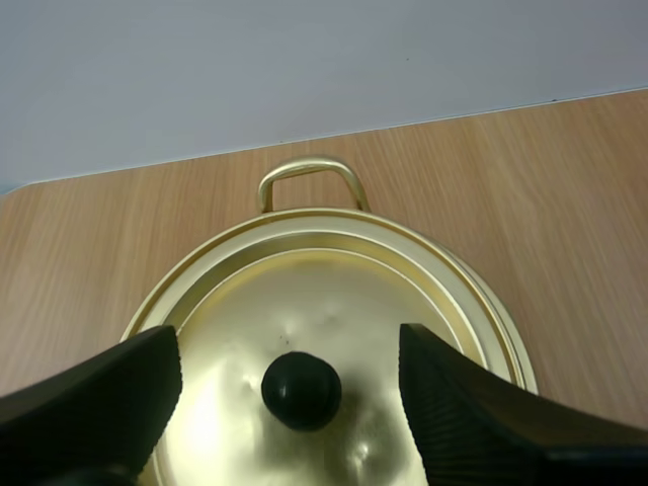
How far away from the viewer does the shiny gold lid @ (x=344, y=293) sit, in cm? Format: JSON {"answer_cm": 17.6}
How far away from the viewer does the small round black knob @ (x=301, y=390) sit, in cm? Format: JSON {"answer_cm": 13.6}
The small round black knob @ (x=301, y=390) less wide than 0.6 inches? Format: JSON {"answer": false}
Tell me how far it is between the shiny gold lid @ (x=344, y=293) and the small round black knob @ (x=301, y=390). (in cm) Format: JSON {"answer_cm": 5.2}
